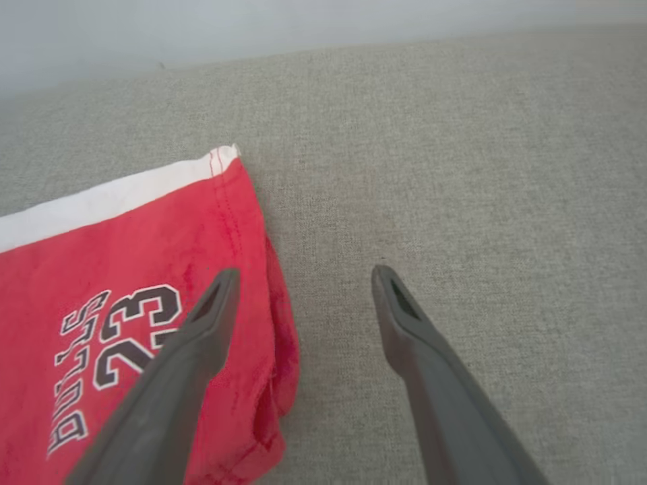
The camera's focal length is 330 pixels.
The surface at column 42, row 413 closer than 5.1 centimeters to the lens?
no

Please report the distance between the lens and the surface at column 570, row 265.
13.8 centimeters

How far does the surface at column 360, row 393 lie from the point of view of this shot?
12.4 centimeters

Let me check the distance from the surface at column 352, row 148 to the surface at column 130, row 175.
12.7 centimeters

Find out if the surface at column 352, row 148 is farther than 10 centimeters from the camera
yes

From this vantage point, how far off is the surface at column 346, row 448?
11.7 centimeters

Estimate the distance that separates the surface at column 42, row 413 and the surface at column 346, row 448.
12.7 centimeters

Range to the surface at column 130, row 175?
18.9 centimeters

